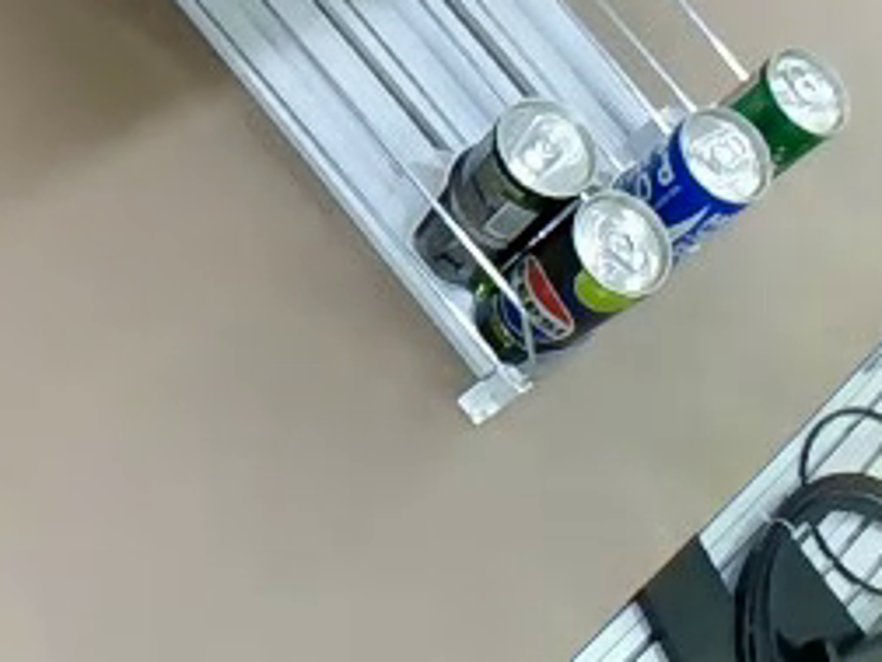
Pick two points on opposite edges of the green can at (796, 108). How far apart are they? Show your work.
Real span ≈ 4.8 cm
Endpoints: (764, 67), (822, 142)
Apparent span = sqrt((822 - 764)^2 + (142 - 67)^2) = 95 px
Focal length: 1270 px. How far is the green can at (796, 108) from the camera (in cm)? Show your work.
Depth = focal length * real span / apparent span = 1270 * 4.8 / 95 = 64.2 cm
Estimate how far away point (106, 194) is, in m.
0.63
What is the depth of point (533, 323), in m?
0.61
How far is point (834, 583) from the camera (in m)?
0.88
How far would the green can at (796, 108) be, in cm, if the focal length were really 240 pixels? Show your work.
Depth = focal length * real span / apparent span = 240 * 4.8 / 95 = 12.1 cm
